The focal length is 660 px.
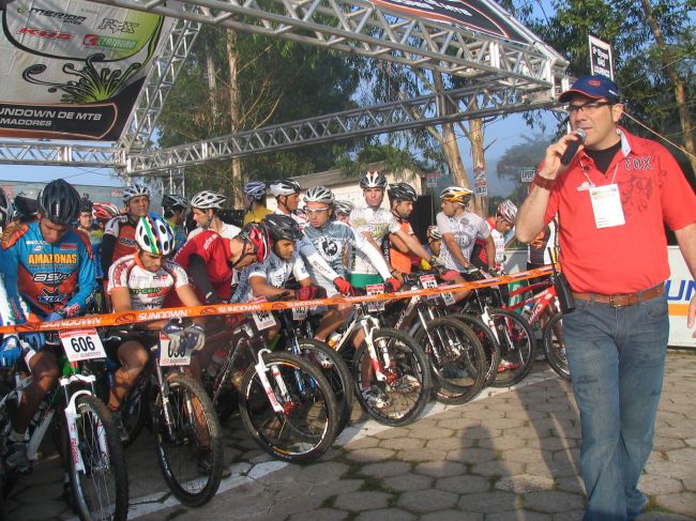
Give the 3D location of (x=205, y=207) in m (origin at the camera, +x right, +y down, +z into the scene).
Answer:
(-1.55, -0.58, 7.12)

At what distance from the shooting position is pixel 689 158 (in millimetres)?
15898

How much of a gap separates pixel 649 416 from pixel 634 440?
0.44 feet

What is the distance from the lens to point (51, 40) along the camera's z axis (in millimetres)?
13086

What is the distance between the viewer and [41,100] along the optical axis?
14570mm

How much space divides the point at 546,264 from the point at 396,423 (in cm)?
399

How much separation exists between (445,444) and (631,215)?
2611mm

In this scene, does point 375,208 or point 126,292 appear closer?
point 126,292

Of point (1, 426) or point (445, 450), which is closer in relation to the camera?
point (1, 426)

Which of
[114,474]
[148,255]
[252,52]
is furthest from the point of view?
[252,52]

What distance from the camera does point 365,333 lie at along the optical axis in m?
5.56

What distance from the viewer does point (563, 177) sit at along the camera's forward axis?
10.5 feet

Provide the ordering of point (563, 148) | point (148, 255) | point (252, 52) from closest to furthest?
point (563, 148) < point (148, 255) < point (252, 52)

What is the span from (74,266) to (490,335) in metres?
3.68

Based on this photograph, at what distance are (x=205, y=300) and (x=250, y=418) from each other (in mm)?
1073

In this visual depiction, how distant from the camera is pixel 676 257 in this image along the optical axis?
8469 millimetres

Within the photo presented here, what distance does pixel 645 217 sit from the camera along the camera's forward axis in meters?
3.02

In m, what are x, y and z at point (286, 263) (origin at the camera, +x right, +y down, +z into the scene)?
(-0.54, 0.03, 5.76)

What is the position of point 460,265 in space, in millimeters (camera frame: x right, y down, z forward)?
(1314, 62, 7656)

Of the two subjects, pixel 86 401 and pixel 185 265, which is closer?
pixel 86 401

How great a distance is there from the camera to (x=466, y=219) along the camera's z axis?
25.7ft

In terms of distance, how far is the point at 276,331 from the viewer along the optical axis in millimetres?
5234

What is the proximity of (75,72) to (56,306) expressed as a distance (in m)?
10.8
